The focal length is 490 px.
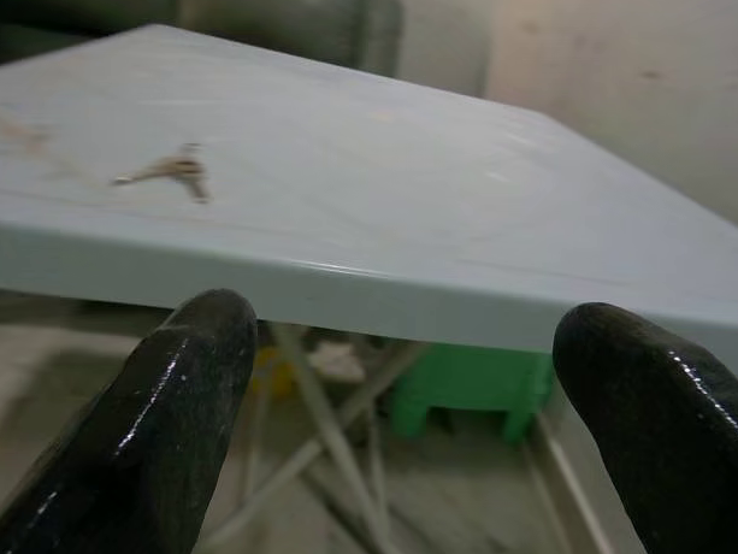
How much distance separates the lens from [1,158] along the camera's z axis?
0.994 feet

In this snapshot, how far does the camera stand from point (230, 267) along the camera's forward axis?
0.269 metres

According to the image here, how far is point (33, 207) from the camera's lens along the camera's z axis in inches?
10.32

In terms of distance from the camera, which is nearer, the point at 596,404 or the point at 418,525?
the point at 596,404

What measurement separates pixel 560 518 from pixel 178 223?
1.027 meters

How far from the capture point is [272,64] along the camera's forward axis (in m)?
0.794

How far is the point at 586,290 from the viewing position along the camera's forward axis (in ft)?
1.041

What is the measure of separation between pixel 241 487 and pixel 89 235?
0.797 metres

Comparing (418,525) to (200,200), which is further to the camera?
(418,525)

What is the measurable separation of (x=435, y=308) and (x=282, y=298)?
0.090 meters

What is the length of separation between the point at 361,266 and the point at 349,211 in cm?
7.6

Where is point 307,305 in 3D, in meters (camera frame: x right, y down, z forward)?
(-0.035, 0.016, 0.282)

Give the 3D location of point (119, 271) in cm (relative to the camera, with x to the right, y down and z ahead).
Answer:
(-13.5, -0.3, 26.3)

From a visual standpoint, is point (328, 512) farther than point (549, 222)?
Yes

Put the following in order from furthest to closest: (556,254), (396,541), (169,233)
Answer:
(396,541)
(556,254)
(169,233)

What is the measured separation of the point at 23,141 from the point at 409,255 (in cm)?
27.5

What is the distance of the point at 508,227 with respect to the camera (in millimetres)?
387

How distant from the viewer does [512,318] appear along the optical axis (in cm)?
29.8

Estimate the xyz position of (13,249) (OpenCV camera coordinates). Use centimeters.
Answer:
(-18.5, -1.4, 25.2)

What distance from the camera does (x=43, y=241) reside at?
0.252m

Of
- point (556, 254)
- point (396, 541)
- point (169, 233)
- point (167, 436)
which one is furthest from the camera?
point (396, 541)

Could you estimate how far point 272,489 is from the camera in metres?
0.733

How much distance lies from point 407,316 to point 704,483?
22.9 cm
